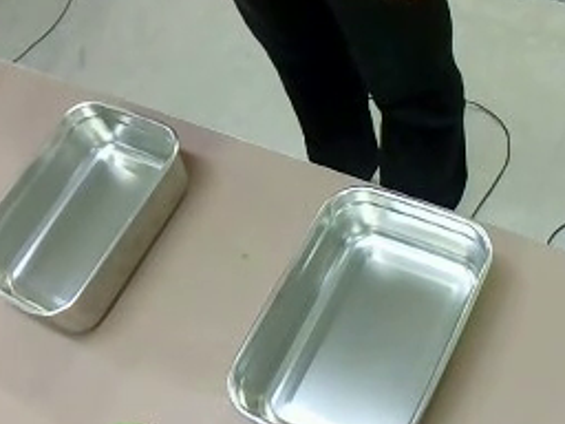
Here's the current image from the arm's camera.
Q: How much farther away does the spot at (263, 5) sit than the spot at (329, 372)?
A: 56.9 centimeters
Q: How much farther away does the spot at (435, 171) sit than the spot at (98, 358)?
A: 78.2 centimeters
Q: How much farther away does the spot at (519, 5) sit than the spot at (263, 314)?
A: 135.9 centimeters
